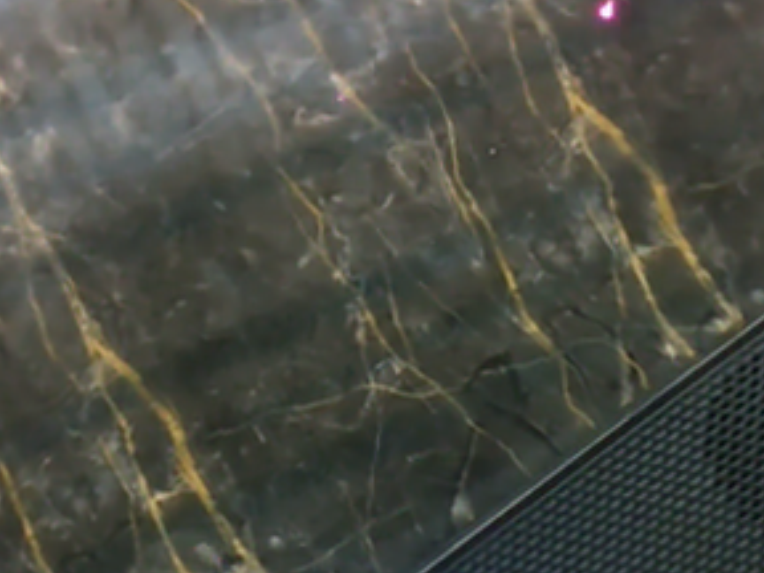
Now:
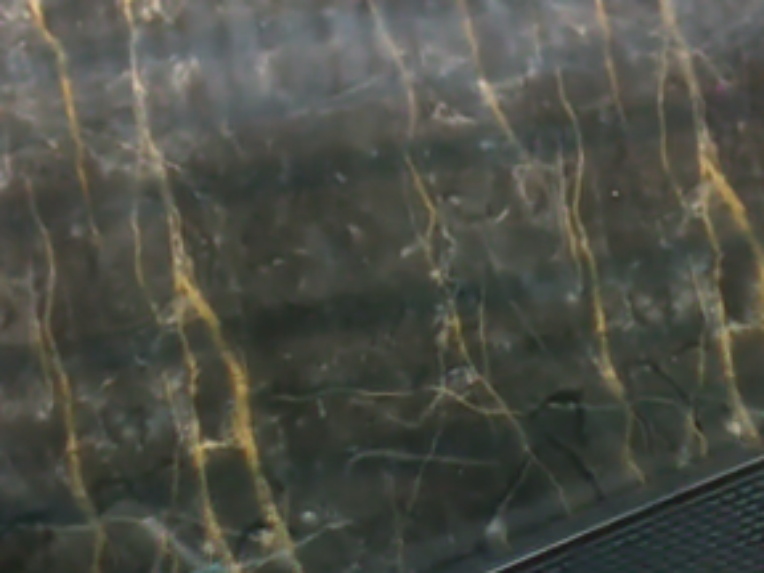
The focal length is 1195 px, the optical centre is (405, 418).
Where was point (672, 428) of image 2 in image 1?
[607, 365]
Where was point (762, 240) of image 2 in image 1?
[648, 158]
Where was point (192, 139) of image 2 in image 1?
[67, 205]
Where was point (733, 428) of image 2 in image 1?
[667, 350]
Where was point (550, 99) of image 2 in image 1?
[406, 76]
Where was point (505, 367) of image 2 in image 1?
[428, 348]
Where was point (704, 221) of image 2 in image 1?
[586, 155]
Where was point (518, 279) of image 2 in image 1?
[419, 259]
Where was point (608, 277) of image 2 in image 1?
[507, 234]
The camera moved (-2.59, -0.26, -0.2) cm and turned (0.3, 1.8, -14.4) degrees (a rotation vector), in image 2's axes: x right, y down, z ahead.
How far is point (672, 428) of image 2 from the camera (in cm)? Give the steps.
Match in image 1: (607, 365)
Lens distortion: small
With the camera's turn undone = (607, 365) rotated by (-0.3, -1.8, 14.4) degrees = (575, 418)
Disparity in x = 575 - 672 = -97 px
Pixels from centre = 575 - 405 = 170 px
Depth = (focal length * move right - pixels from centre * move ahead) / disparity = (1195 * (-2.59) - 170 * (-0.2)) / (-97) = (-3095.05 - (-34)) / (-97) = -3061.05 / (-97) = 31.6 cm
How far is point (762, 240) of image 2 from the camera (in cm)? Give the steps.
Match in image 1: (648, 158)
Lens distortion: small
With the camera's turn undone = (648, 158) rotated by (-0.3, -1.8, 14.4) degrees = (665, 230)
Disparity in x = 665 - 762 = -97 px
Pixels from centre = 665 - 405 = 260 px
Depth = (focal length * move right - pixels from centre * move ahead) / disparity = (1195 * (-2.59) - 260 * (-0.2)) / (-97) = (-3095.05 - (-52)) / (-97) = -3043.05 / (-97) = 31.4 cm
